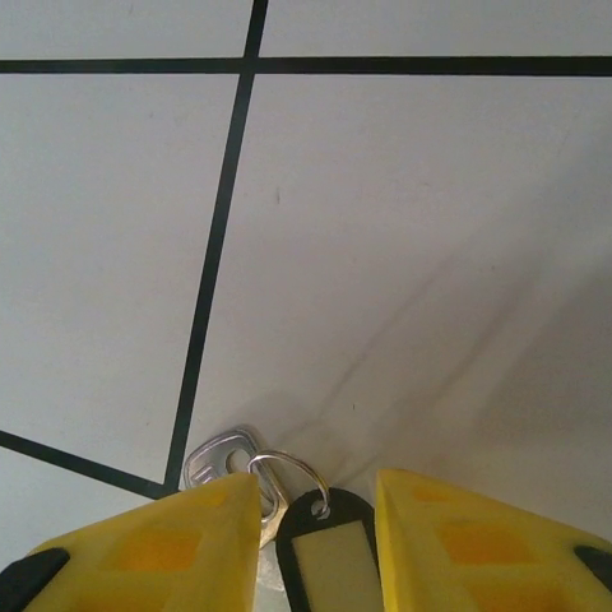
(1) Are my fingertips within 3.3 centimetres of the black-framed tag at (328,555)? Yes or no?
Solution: yes
